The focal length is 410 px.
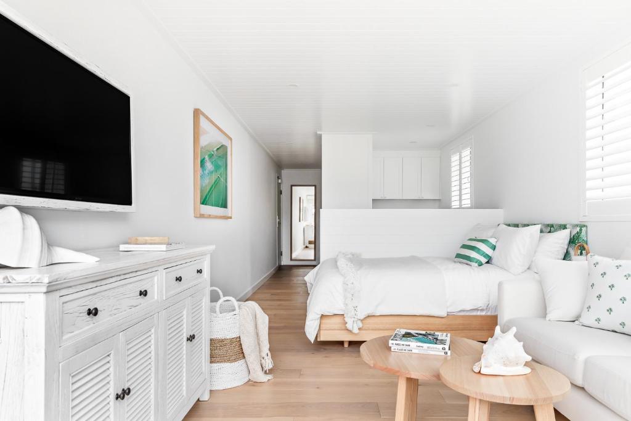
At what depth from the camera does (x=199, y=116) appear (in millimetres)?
3451

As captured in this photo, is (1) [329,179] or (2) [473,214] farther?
(1) [329,179]

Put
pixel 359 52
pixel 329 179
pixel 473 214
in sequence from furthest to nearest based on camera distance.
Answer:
pixel 329 179
pixel 473 214
pixel 359 52

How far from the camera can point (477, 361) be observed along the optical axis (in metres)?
1.72

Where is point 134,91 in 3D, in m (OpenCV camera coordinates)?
(-1.06, -0.69, 2.38)

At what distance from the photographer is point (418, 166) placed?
284 inches

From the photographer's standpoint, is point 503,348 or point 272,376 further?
point 272,376

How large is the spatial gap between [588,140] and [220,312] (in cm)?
303

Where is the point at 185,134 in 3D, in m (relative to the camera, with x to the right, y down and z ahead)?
(-1.02, -0.60, 3.21)

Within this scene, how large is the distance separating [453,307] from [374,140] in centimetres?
364

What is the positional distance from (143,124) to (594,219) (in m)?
3.23

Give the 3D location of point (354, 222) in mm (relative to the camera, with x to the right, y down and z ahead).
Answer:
(474, 152, 5012)

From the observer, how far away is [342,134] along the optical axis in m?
5.96

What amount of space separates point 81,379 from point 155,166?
5.50 feet

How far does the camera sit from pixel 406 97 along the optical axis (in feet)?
14.0

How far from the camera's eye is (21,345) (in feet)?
3.32

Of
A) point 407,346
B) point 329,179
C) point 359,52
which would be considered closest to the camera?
point 407,346

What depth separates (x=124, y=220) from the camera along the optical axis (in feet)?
7.32

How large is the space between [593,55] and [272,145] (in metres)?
4.69

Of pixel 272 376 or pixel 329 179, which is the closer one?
pixel 272 376

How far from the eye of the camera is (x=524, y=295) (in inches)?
103

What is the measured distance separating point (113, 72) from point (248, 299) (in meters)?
3.74

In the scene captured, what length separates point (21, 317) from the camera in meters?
1.01
